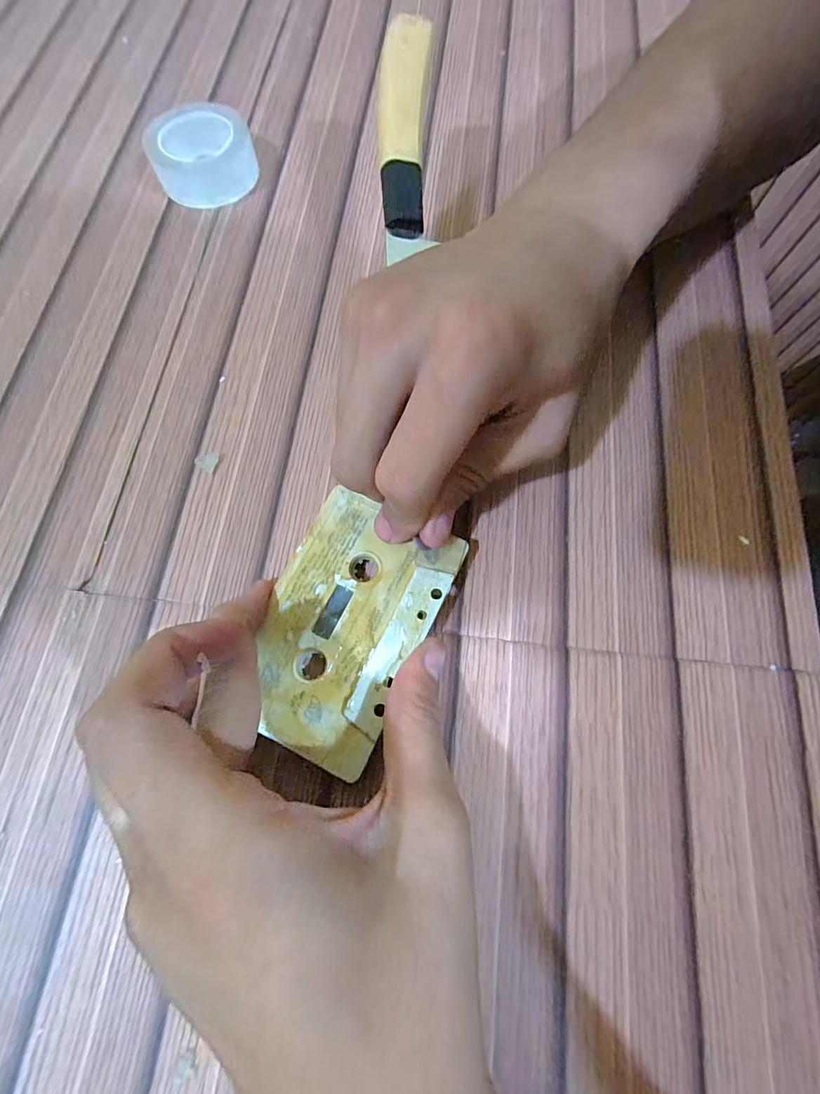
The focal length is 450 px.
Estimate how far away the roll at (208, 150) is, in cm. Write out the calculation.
Endpoints: (145, 154), (256, 155)
True size ≈ 6.3 cm
Apparent size = √((256 - 145)² + (155 - 154)²) = 111 px
Distance = focal length · true size / apparent size = 450 · 6.3 / 111 = 25.5 cm
